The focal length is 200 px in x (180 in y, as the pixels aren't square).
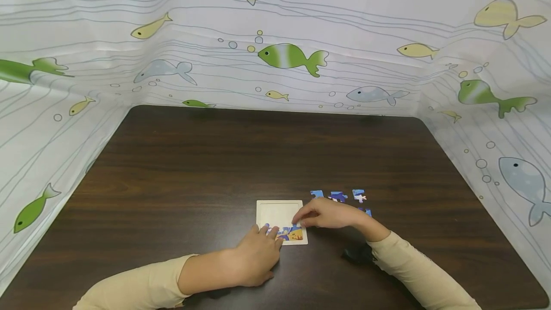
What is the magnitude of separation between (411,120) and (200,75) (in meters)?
0.72

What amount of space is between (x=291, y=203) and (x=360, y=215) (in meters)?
0.16

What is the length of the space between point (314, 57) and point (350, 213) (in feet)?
1.35

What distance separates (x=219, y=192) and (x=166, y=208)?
0.12 m

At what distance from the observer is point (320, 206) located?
1.270 feet

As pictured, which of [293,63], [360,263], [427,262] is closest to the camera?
[427,262]

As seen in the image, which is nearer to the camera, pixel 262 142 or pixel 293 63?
pixel 293 63

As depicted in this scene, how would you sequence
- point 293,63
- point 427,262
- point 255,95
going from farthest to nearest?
point 255,95 > point 293,63 > point 427,262

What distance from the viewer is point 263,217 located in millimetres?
448

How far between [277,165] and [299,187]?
9.5cm

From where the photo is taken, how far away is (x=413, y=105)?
672 millimetres

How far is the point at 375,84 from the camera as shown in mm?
543

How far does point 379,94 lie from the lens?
572 millimetres

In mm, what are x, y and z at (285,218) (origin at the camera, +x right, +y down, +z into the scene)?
(15, 158, 449)

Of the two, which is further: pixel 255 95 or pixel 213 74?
pixel 255 95

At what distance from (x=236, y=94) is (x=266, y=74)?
12.0 centimetres

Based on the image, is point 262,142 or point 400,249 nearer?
point 400,249

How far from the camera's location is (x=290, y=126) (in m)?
0.67

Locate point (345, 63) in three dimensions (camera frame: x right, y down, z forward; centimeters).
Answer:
(16.4, -25.2, 49.4)

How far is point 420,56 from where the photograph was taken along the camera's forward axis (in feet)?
1.51

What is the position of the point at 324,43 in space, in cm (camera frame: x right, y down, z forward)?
(10.4, -28.6, 46.4)

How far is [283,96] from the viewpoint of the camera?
0.60 metres

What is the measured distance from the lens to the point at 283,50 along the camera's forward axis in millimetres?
489
